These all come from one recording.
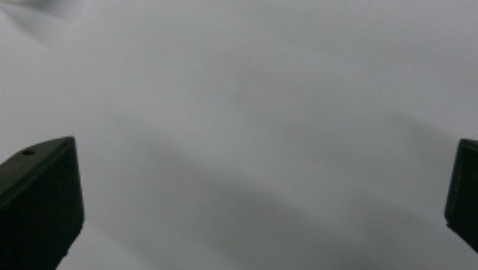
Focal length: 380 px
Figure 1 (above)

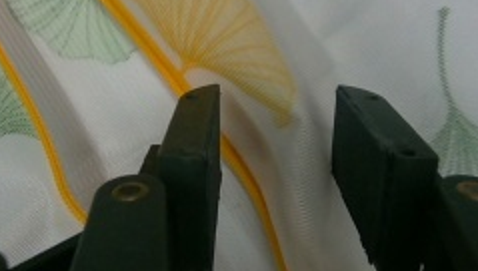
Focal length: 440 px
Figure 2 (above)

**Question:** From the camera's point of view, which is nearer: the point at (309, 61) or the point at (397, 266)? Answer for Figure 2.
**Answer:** The point at (397, 266) is nearer the lens.

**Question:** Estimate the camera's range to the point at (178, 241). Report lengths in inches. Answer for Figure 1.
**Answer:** 5.2 inches from the camera.

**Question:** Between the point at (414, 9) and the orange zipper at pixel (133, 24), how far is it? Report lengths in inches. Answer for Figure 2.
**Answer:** Just about 3.2 inches.

